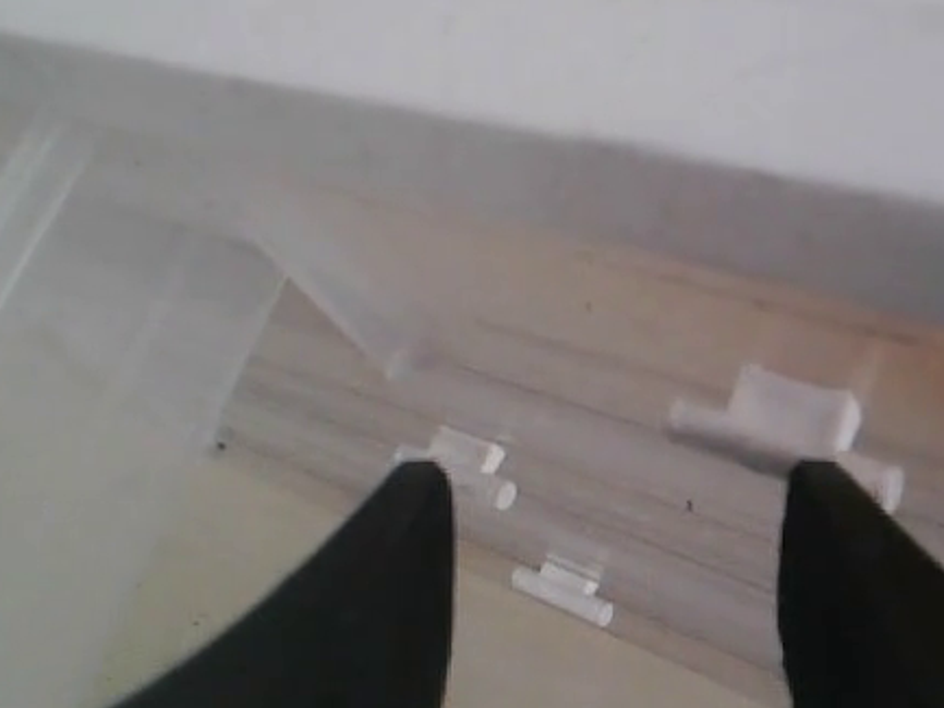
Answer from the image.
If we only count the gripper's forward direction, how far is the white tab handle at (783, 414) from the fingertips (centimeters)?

1.4 centimetres.

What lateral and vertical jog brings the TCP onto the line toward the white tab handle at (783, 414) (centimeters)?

Right 2.0 centimetres, up 0.7 centimetres.

